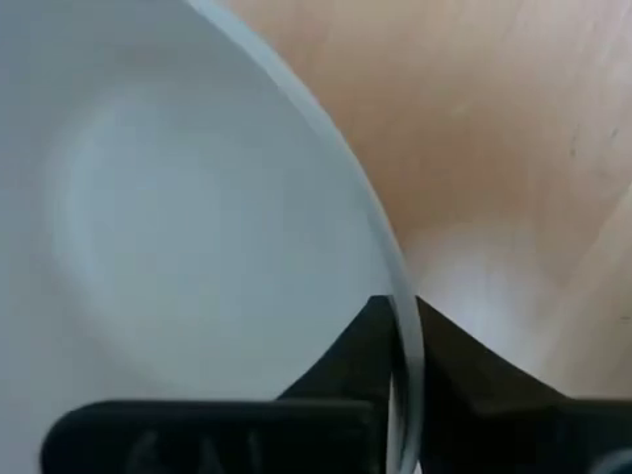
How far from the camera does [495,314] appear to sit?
13.4 centimetres

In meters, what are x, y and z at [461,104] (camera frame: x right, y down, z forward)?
(0.042, -0.038, 0.120)

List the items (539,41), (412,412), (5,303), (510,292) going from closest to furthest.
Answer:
1. (412,412)
2. (539,41)
3. (510,292)
4. (5,303)

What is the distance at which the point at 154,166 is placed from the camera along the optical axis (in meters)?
0.140

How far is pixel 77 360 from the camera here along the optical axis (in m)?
0.156

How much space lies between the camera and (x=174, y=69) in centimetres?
12.4

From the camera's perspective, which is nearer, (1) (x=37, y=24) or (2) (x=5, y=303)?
(1) (x=37, y=24)

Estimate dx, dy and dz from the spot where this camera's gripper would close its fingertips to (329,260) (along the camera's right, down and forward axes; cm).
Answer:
(-1.5, -1.2, 2.1)

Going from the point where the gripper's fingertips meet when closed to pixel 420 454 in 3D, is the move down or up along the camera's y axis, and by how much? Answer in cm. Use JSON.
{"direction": "down", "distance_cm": 2.3}

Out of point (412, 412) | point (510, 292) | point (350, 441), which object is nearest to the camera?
point (350, 441)

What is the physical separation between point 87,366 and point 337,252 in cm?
10.2

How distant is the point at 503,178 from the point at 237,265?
0.088 meters

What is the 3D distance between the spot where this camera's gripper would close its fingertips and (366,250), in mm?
21

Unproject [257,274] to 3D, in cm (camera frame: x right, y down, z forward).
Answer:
(-1.9, 1.2, 14.1)

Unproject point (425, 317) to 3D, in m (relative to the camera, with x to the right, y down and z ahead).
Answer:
(0.023, 0.017, 0.087)

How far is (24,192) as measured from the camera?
14.7cm

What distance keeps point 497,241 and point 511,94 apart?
0.142 feet

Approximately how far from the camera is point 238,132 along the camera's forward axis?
0.126 metres

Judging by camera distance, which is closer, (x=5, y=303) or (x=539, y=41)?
(x=539, y=41)

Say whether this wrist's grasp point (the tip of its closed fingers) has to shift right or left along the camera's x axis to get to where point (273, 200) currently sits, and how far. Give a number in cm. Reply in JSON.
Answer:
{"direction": "left", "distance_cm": 3.2}

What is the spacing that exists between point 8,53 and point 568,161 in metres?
0.159

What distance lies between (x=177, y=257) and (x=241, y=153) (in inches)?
1.78

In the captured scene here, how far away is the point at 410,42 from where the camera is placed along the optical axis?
0.119m

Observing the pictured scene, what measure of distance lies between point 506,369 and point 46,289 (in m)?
0.153

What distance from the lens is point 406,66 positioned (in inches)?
4.79

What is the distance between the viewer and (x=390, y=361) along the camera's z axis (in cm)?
7.3

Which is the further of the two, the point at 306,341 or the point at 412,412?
the point at 306,341
